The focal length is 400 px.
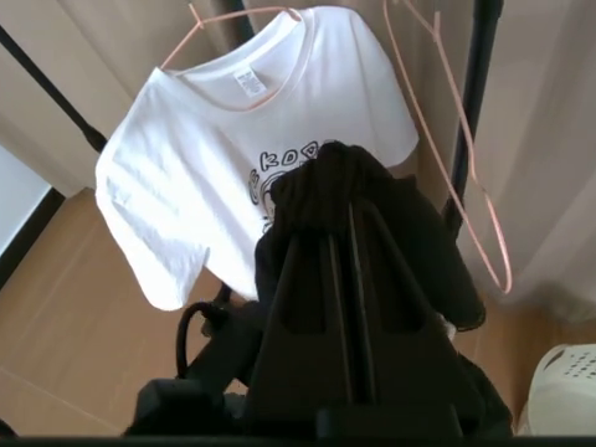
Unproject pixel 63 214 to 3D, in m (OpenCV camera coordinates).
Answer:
(-1.114, -0.045, 1.949)

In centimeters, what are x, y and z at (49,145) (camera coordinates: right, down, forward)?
(-91.1, -28.5, 149.6)

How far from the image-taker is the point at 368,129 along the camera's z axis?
702 mm

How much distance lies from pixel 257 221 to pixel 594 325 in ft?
3.719

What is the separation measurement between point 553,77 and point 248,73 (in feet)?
1.543

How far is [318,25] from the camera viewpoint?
53.2 centimetres

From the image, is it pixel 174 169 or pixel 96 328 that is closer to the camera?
pixel 174 169

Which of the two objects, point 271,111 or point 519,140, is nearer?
point 271,111

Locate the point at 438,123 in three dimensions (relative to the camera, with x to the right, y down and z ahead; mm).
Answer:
(262, -185, 746)

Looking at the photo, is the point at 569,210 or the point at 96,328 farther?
the point at 96,328

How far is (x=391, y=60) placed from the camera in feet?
2.266

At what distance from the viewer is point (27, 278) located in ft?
5.895

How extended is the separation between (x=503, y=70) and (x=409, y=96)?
0.557 ft

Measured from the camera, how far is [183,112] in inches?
20.41

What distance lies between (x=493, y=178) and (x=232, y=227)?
55.8 cm

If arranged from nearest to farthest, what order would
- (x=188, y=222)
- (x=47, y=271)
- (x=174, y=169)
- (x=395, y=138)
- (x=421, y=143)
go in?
(x=174, y=169)
(x=188, y=222)
(x=395, y=138)
(x=421, y=143)
(x=47, y=271)

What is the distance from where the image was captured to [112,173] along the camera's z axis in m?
0.519

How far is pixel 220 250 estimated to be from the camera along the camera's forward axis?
2.368 ft

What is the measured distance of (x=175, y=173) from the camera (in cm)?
56.6

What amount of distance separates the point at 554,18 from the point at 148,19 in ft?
2.210

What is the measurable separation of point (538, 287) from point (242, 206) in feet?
3.107

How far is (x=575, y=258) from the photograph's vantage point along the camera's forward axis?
979 mm

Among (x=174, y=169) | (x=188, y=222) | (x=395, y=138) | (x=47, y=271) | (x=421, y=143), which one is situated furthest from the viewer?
(x=47, y=271)
